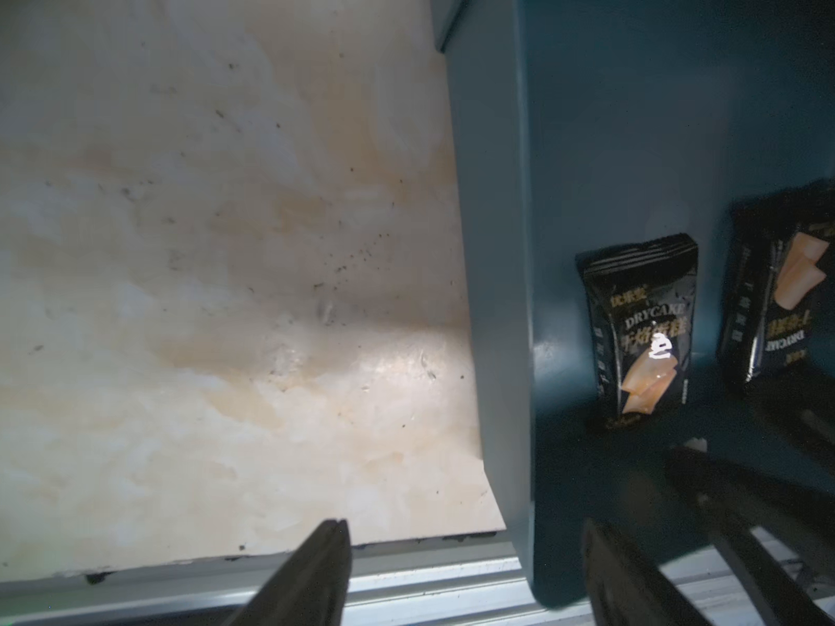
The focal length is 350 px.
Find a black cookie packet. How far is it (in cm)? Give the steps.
Pixel: (637, 277)
Endpoints: (635, 244), (660, 414)
Apparent size = sqrt((660 - 635)**2 + (414 - 244)**2) = 172 px
Physical size ~ 7.7 cm
Depth = focal length * physical size / apparent size = 350 * 7.7 / 172 = 15.7 cm
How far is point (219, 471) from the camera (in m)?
0.141
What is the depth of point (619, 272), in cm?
14.4
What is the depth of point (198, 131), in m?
0.104
